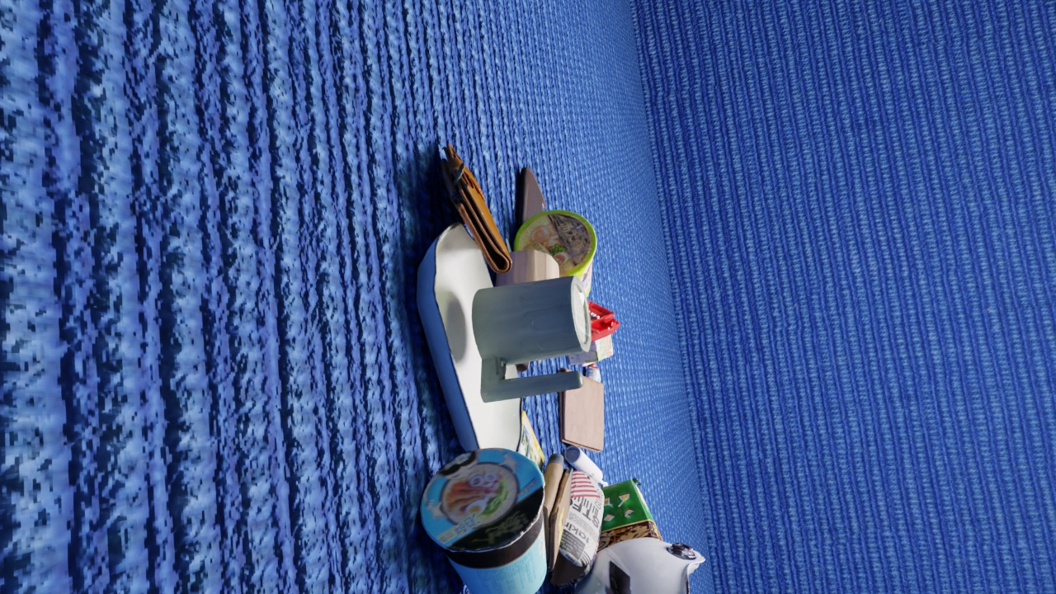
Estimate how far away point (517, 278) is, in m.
1.016
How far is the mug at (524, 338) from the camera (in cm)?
75.7
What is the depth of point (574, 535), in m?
0.971
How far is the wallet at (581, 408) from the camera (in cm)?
117.0
